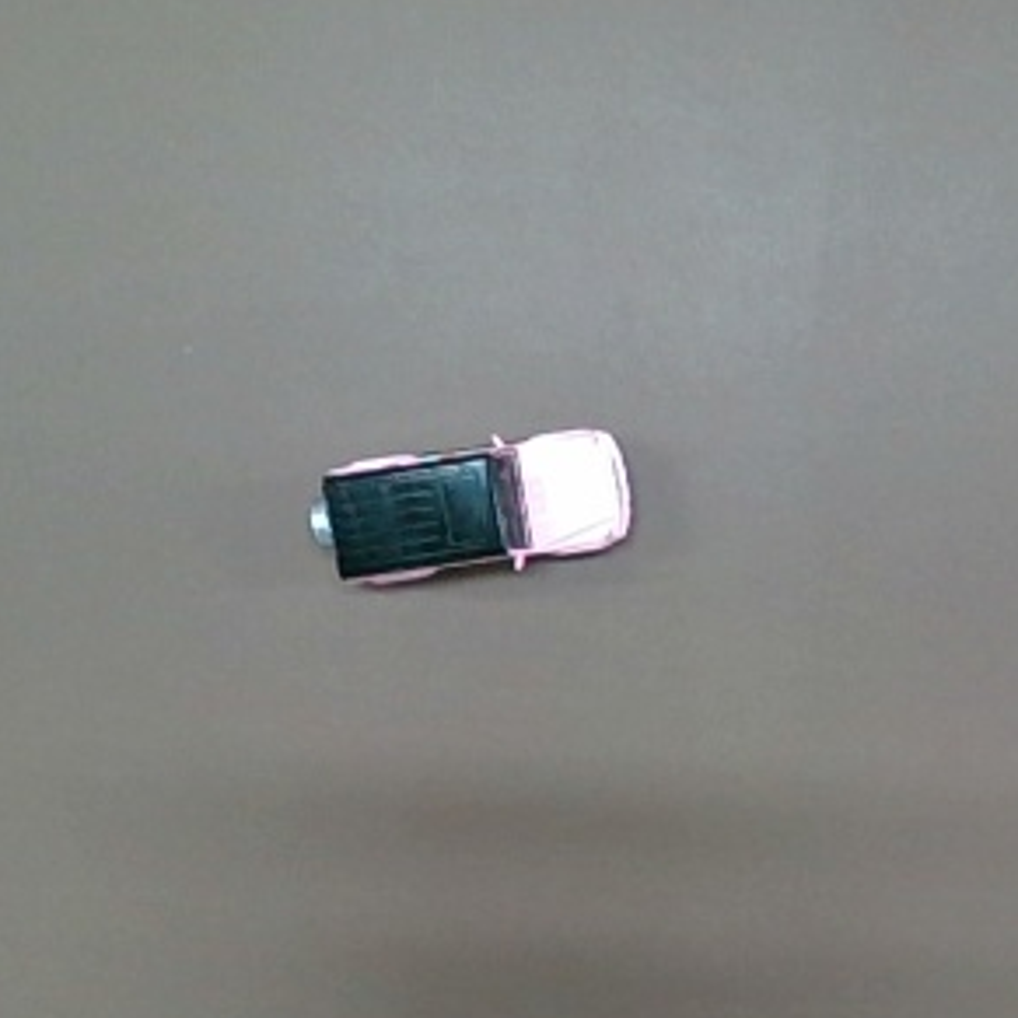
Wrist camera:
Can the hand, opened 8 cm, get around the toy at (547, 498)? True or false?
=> True
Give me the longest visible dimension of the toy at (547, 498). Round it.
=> Around 0.13 m
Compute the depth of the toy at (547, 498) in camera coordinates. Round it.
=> Around 0.57 m
